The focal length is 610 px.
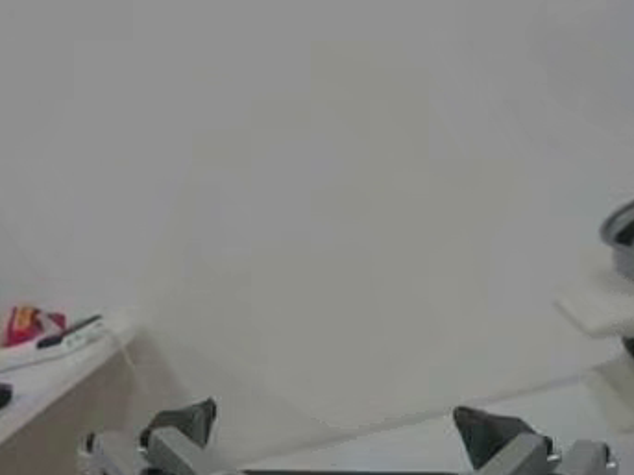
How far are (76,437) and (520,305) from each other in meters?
0.560

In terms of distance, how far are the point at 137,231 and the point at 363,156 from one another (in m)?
0.274

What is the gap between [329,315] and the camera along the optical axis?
687mm

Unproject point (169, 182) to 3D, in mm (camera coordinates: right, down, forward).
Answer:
(-168, -62, 697)

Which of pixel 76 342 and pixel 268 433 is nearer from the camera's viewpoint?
pixel 76 342

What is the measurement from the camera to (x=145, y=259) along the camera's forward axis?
0.710 meters

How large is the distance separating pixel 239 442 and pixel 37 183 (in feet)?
1.275

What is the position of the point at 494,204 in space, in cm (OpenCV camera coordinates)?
(18.8, -3.5, 65.1)

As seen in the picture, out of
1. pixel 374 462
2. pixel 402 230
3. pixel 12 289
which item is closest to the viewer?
pixel 374 462

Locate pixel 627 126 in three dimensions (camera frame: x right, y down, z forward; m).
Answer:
(0.314, -0.112, 0.625)

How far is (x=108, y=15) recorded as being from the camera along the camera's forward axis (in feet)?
2.253

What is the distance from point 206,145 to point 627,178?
1.470ft

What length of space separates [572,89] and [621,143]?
75 mm

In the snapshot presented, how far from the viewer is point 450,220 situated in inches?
25.93

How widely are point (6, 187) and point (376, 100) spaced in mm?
447

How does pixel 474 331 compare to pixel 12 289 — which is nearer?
pixel 474 331

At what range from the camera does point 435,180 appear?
25.84 inches

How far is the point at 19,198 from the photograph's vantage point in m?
0.725

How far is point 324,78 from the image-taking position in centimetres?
66.1

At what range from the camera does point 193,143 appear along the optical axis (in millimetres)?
688

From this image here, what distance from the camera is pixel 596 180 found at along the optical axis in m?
0.635

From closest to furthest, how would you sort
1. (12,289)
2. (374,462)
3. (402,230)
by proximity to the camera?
(374,462) → (402,230) → (12,289)

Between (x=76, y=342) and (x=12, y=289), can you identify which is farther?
(x=12, y=289)
